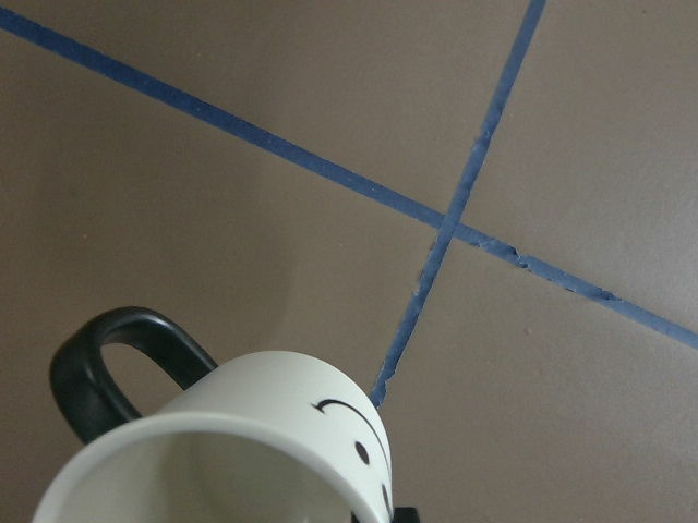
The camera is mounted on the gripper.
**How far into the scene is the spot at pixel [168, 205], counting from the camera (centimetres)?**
It's about 27.0 centimetres away.

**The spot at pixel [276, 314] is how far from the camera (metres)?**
The camera is 0.288 metres from the spot at pixel [276, 314].

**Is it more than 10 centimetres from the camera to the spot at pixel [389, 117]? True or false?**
true

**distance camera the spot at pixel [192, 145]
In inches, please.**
The depth is 10.6 inches.

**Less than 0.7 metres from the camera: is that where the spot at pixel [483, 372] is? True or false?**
true

